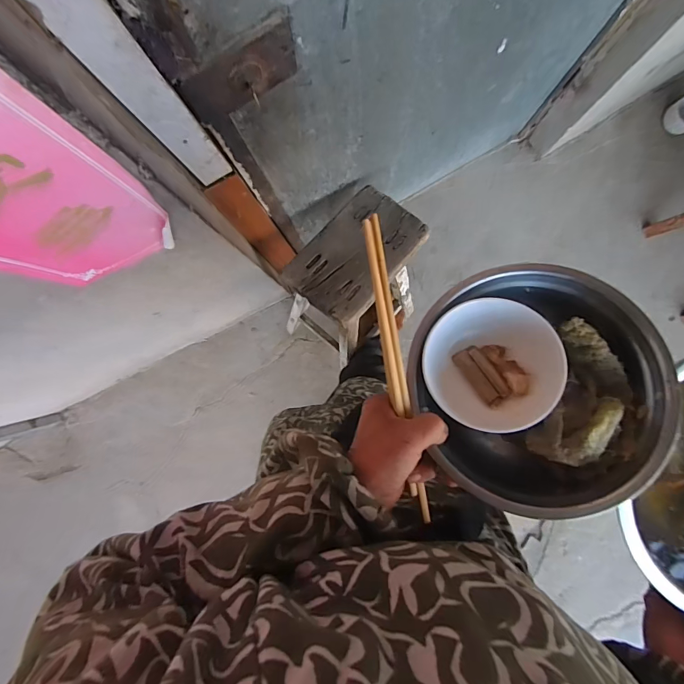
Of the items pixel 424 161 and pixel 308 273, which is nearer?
pixel 308 273

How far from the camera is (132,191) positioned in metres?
0.370

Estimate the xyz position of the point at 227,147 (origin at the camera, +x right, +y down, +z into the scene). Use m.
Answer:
(-0.153, -0.260, 0.524)

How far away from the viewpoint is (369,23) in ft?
1.490

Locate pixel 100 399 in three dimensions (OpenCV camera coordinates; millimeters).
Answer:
(-769, 181, 1252)

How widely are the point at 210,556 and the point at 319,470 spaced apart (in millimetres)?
102

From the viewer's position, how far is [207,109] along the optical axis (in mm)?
442

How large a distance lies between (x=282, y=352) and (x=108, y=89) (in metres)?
0.978

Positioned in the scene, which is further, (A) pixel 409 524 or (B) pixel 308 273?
(B) pixel 308 273

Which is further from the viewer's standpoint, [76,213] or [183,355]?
[183,355]

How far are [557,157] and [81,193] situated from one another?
134.7 centimetres

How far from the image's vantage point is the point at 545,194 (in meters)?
1.235

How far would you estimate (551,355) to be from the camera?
0.349m

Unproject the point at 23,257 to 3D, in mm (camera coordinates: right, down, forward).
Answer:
(-307, -82, 377)

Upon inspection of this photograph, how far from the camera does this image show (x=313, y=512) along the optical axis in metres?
0.287

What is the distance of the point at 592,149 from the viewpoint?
1250 millimetres

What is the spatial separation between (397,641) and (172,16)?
42.5 cm

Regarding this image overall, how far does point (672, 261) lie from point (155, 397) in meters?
1.680

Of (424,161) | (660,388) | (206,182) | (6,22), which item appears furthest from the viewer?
(424,161)

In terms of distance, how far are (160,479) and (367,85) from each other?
1.265 m

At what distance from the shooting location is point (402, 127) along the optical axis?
0.752 meters

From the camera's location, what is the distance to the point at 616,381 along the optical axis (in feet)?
1.114

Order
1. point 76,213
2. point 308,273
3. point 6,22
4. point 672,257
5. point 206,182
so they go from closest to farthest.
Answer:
point 6,22
point 76,213
point 206,182
point 308,273
point 672,257
